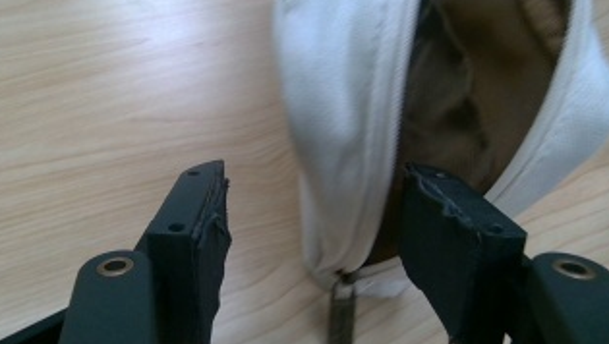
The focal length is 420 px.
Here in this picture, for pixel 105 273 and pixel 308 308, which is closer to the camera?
pixel 105 273

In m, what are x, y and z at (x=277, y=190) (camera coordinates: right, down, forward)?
(-0.013, 0.008, 0.188)

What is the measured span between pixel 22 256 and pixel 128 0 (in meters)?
0.171

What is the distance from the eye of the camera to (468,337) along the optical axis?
0.262ft

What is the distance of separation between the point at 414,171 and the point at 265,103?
0.130m

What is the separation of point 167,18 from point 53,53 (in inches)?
2.66

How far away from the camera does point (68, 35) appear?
22.7cm

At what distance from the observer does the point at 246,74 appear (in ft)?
0.756

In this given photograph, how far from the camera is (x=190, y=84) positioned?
0.718 ft

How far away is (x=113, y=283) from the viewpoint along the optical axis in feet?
0.212

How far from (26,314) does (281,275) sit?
0.307 ft

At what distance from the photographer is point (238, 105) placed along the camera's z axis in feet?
0.708

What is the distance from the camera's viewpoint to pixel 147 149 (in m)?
0.190

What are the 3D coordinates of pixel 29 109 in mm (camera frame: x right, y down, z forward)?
(-132, -30, 193)

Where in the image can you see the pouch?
[347, 103]

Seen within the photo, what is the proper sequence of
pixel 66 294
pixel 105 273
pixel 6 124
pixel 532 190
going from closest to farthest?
pixel 105 273 < pixel 532 190 < pixel 66 294 < pixel 6 124

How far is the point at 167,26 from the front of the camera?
244 mm

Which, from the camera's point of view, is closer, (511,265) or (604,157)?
(511,265)
